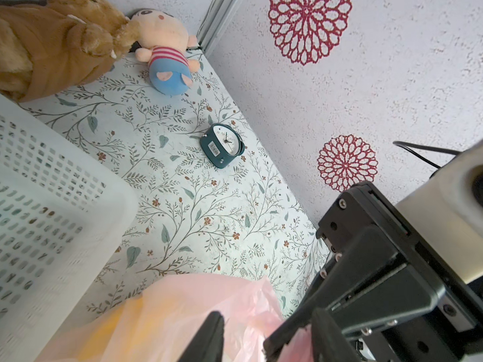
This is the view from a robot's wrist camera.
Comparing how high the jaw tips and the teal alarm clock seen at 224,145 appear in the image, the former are lower.
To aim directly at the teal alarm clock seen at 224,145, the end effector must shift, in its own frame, down.
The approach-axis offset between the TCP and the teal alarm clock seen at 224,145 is 0.423 m.
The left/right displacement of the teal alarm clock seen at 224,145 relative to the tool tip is 0.108 m to the left.
